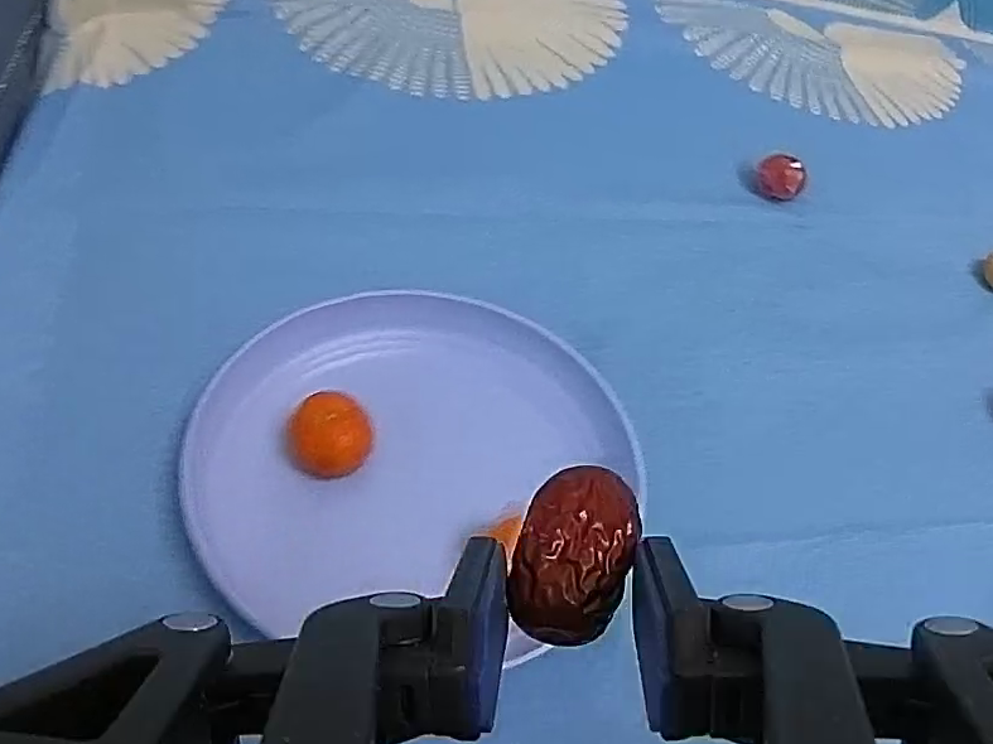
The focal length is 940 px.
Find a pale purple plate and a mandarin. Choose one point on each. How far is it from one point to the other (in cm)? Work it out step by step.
Pale purple plate: at (250, 487), depth ≈ 38.7 cm
Mandarin: at (332, 433), depth ≈ 39.4 cm
Offset in the image plane ≈ 4.4 cm
Depth offset = 39.4 − 38.7 = 0.7 cm
Total distance = √(offset in the image plane² + depth offset²) = √(4.4² + 0.7²) = 4.5 cm
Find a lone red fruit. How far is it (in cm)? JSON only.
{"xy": [780, 178], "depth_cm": 58.4}
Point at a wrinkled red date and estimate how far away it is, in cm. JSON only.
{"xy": [574, 556], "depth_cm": 14.7}
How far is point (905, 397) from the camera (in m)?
0.50
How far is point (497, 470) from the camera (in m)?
0.42
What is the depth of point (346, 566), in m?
0.38
